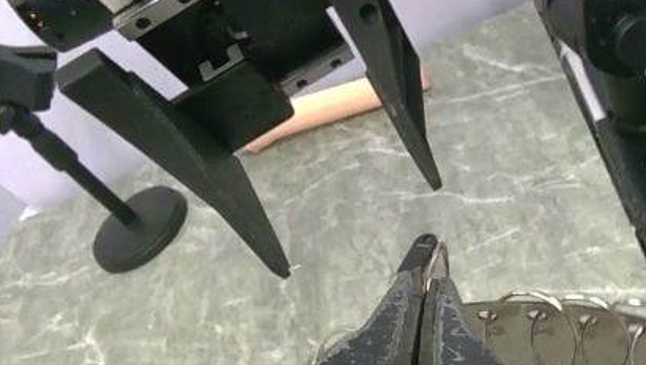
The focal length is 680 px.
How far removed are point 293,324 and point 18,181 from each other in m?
0.533

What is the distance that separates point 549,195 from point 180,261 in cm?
37.6

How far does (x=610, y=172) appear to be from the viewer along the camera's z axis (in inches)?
19.92

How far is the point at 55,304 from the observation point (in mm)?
772

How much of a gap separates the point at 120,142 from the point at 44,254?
161 millimetres

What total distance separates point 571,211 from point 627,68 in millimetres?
118

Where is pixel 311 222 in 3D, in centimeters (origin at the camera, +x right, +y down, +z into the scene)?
(-0.8, 3.8, 64.8)

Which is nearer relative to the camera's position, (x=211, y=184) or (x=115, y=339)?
(x=211, y=184)

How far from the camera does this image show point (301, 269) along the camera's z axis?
0.611 metres

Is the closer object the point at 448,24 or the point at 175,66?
the point at 175,66

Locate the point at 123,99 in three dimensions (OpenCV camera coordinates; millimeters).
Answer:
(-77, -32, 292)

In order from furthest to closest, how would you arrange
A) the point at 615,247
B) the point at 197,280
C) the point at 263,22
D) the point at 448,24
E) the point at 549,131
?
the point at 448,24
the point at 197,280
the point at 549,131
the point at 615,247
the point at 263,22

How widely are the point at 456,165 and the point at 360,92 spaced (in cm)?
15.8

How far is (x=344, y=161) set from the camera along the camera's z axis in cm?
68.6

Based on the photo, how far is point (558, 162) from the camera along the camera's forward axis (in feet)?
1.762

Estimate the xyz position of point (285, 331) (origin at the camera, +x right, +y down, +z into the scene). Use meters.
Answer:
(-0.028, 0.122, 0.569)

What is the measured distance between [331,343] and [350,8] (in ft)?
1.042

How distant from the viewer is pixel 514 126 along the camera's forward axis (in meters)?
0.595

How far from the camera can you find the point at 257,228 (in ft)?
1.031

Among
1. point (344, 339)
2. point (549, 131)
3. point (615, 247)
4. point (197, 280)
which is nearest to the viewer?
point (615, 247)

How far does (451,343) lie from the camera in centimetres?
9.9

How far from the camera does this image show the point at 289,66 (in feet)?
1.117

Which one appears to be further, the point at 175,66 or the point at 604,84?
the point at 604,84
